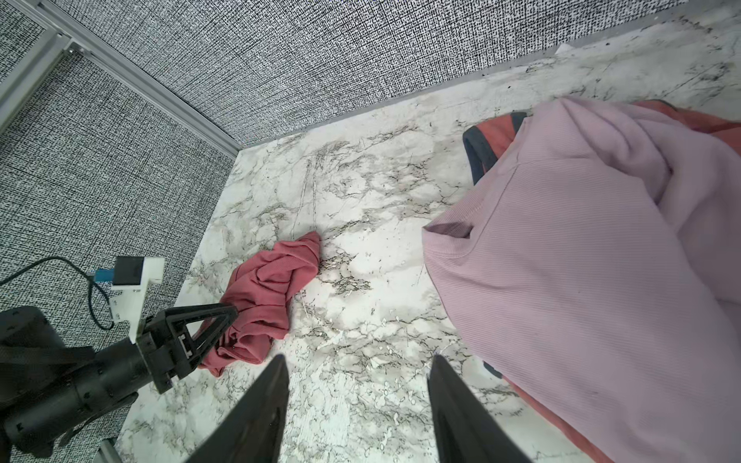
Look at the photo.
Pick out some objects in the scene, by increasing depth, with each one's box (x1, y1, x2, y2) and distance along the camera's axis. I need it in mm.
1. pink cloth: [423, 98, 741, 462], 177 mm
2. pink cloth: [199, 231, 320, 377], 406 mm

